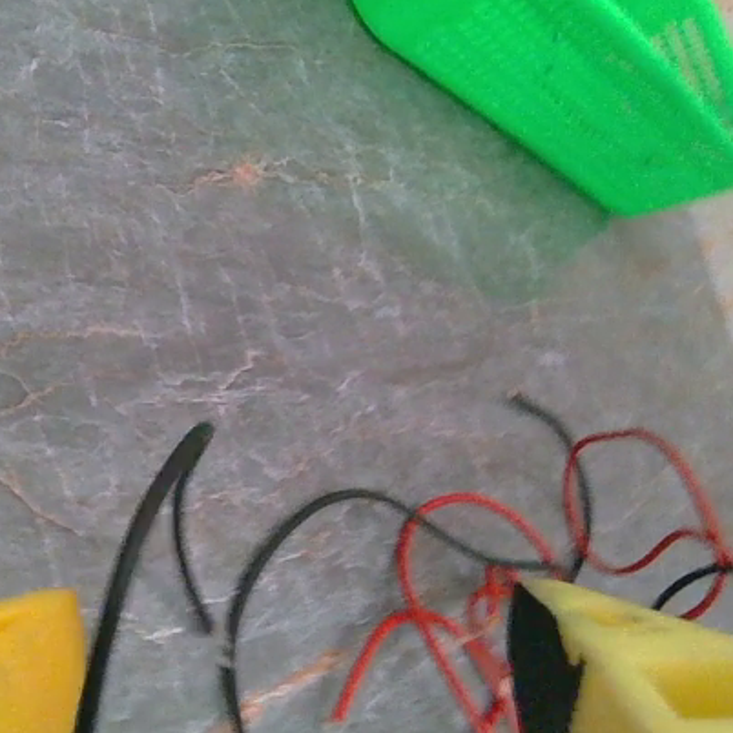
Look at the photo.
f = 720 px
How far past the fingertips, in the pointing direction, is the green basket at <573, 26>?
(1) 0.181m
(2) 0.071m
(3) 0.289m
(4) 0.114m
3
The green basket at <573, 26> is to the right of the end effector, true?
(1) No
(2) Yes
2
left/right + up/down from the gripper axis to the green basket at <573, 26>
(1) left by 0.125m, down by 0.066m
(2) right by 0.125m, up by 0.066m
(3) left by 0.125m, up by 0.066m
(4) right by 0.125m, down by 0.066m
2
